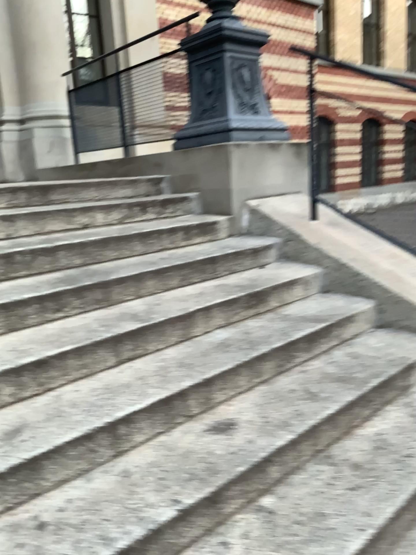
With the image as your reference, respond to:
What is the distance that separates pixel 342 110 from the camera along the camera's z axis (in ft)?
8.95

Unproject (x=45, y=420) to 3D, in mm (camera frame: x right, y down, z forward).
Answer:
(-502, 463, 1439)

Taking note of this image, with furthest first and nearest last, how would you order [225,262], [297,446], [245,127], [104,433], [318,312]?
[245,127]
[225,262]
[318,312]
[297,446]
[104,433]

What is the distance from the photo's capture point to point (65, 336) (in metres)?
1.77

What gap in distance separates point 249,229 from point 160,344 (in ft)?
4.29

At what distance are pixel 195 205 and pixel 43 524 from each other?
7.38ft

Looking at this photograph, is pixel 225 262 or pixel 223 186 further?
pixel 223 186

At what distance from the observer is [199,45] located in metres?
3.47

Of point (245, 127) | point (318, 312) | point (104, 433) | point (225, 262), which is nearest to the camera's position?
point (104, 433)

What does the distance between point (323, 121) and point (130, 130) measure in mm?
2140

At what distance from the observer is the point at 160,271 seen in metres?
2.44

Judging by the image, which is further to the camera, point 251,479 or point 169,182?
point 169,182

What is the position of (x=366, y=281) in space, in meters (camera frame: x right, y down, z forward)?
(0.85, 0.06, 2.49)

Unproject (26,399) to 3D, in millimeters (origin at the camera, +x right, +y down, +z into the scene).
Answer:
(-609, 429, 1558)

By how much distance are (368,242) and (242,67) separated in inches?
60.2

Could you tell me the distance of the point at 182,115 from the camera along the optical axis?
12.5 feet

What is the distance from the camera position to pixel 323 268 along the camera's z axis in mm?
2607

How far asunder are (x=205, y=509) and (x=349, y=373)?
3.08 ft

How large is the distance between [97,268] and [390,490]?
1.49 metres

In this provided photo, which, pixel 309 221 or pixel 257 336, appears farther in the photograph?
pixel 309 221

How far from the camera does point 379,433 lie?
176 cm

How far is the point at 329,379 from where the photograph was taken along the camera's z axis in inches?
75.9

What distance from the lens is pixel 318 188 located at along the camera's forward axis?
9.63 feet
